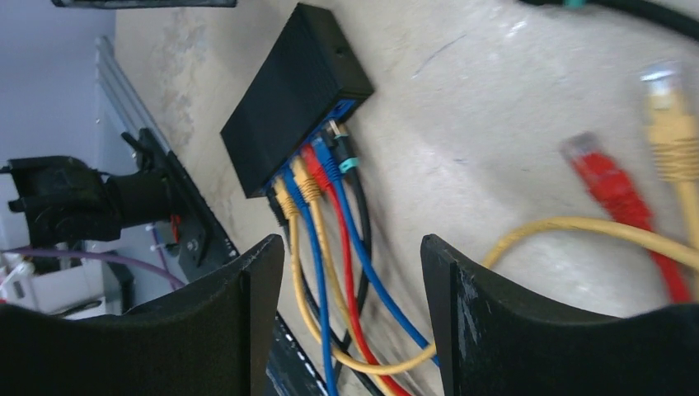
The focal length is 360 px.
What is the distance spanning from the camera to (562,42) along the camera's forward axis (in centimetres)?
15.3

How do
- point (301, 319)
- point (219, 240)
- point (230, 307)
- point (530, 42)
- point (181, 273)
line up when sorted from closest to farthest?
point (230, 307) → point (530, 42) → point (301, 319) → point (219, 240) → point (181, 273)

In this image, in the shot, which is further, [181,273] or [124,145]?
[124,145]

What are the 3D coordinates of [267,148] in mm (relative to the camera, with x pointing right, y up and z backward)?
(-65, 40, -264)

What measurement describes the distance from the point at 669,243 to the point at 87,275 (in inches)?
35.13

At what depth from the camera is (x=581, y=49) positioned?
14.9 centimetres

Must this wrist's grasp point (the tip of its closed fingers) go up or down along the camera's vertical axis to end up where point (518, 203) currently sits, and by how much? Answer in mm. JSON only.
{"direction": "up", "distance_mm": 26}

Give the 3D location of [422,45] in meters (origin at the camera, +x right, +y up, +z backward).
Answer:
(0.037, 0.087, -0.197)

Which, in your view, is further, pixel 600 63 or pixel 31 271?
pixel 31 271

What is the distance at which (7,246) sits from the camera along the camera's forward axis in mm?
324

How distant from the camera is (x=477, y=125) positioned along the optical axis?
185 mm

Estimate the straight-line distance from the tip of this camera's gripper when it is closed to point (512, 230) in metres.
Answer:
0.090

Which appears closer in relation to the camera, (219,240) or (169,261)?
(219,240)

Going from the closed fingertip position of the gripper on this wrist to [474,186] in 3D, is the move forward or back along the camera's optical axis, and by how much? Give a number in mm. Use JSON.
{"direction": "forward", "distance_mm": 44}

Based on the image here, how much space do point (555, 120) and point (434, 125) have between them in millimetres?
61

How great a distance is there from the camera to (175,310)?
7.0cm

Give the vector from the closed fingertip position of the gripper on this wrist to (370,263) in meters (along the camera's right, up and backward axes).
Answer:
(0.011, -0.013, -0.085)

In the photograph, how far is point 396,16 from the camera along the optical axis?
0.669 ft

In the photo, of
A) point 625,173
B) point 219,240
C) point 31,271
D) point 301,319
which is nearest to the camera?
point 625,173

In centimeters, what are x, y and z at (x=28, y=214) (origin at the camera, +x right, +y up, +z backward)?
(-29.9, -1.0, -32.2)

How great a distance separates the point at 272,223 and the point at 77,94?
50.4 cm

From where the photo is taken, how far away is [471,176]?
0.629 ft

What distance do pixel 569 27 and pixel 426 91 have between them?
0.073m

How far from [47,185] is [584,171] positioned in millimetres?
439

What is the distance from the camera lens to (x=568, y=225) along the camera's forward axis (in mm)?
151

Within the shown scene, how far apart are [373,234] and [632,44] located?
6.60 inches

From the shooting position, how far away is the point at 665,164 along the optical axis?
12.9cm
